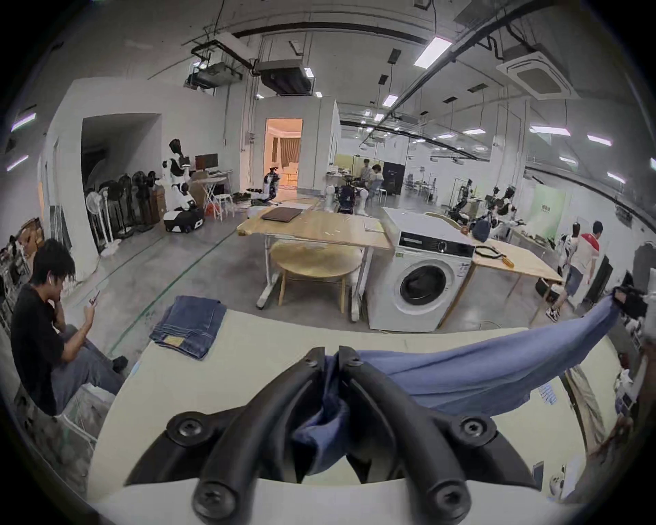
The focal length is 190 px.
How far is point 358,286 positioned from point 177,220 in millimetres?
2943

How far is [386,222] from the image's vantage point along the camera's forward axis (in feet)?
4.49

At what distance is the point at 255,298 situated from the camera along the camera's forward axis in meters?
1.66

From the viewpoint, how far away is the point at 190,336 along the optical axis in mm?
551

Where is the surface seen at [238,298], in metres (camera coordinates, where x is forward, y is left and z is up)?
(1.616, 0.807, -0.322)

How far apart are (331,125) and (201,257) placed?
16.229 feet

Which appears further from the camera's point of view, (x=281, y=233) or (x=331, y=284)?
(x=331, y=284)

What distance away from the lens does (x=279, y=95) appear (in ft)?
13.69

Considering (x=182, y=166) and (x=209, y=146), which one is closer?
(x=182, y=166)

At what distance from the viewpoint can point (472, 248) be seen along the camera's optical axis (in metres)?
1.08

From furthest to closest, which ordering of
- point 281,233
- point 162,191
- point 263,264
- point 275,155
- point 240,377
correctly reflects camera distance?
point 275,155
point 162,191
point 263,264
point 281,233
point 240,377

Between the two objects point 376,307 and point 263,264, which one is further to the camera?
point 263,264

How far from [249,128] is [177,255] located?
4.54 metres

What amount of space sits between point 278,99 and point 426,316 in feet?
21.04

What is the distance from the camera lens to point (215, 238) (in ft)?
8.60

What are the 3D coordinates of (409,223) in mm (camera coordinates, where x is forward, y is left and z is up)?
(1231, -550, 270)

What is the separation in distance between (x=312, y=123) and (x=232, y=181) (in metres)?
2.85

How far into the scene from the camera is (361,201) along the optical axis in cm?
242.7

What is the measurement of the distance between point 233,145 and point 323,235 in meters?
5.11

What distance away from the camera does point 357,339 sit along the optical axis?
732mm

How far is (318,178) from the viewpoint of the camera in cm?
545.5

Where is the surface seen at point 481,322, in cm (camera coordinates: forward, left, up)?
(162.3, -166.8, -64.5)

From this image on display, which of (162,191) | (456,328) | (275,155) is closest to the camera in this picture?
(456,328)
